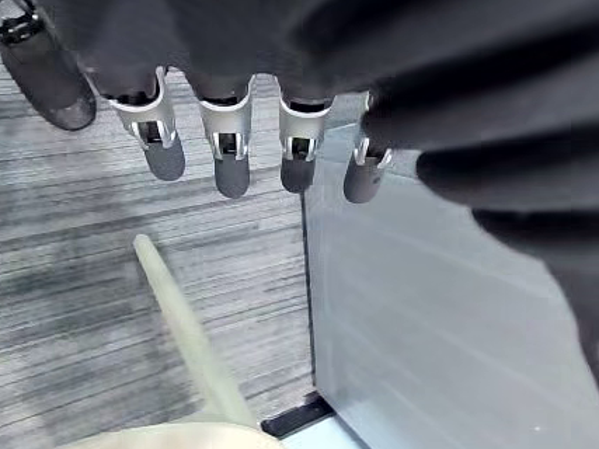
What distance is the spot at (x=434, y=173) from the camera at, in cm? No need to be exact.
It's roughly 8 cm from the lens.
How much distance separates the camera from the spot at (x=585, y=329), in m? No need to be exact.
The camera is 0.08 m from the spot at (x=585, y=329).
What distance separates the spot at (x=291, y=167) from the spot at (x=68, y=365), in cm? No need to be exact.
Looks like 63 cm.
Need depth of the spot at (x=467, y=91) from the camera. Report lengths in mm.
It's roughly 65 mm from the lens.
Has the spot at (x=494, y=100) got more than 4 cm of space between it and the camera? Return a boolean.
True
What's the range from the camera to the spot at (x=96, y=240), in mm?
Roughly 625 mm.
